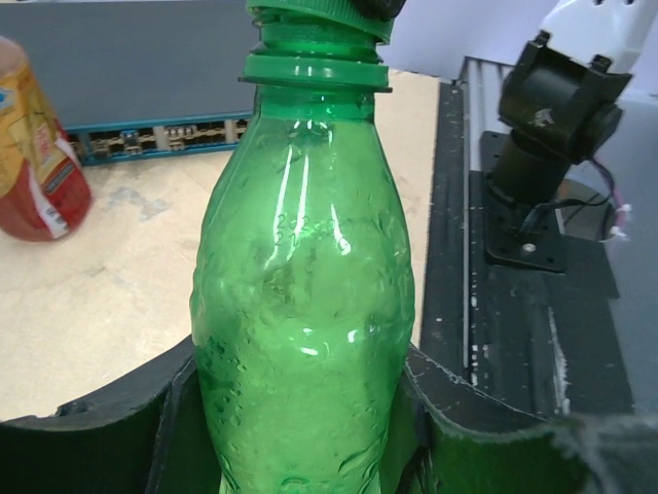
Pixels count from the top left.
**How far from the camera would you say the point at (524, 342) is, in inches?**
roughly 13.2 inches

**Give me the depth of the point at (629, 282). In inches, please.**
roughly 15.1 inches

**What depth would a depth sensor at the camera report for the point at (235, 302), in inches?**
roughly 3.3 inches

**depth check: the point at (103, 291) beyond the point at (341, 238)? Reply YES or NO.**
YES

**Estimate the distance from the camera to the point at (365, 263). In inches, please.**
roughly 3.3 inches

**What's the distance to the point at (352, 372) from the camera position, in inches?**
roughly 3.4 inches

